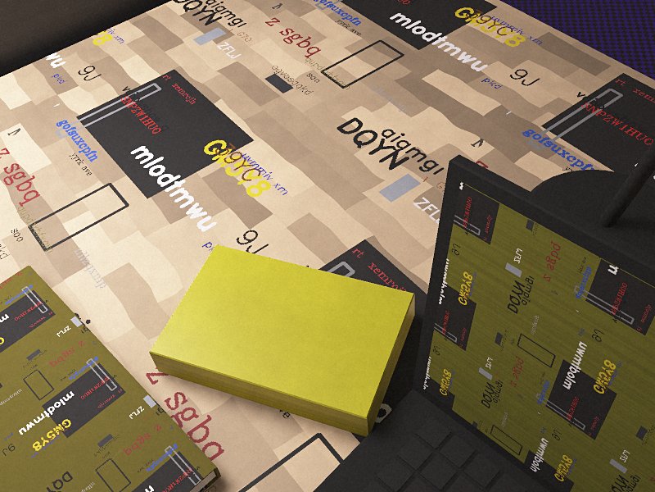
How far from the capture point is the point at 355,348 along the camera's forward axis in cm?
50.0

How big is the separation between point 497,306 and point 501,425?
91 mm

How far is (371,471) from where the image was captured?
458 millimetres

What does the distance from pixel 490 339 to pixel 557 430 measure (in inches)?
2.42

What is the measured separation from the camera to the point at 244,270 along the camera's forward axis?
0.56 m

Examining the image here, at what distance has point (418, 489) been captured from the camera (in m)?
0.45

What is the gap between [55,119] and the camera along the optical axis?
2.441 feet

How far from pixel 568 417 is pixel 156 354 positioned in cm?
27.6

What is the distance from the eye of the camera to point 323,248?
1.965 ft

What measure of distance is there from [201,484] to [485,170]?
0.886ft

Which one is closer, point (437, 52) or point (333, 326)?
point (333, 326)

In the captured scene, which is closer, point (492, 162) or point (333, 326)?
point (333, 326)

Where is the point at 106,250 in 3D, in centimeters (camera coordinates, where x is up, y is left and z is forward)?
(-0.4, 18.6, 61.9)

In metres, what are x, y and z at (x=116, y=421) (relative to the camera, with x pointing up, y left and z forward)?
(-0.118, 0.142, 0.495)

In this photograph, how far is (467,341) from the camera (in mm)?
426

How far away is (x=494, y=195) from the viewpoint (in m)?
0.36

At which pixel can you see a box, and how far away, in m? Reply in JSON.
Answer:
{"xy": [288, 337], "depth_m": 0.511}

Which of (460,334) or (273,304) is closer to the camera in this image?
(460,334)
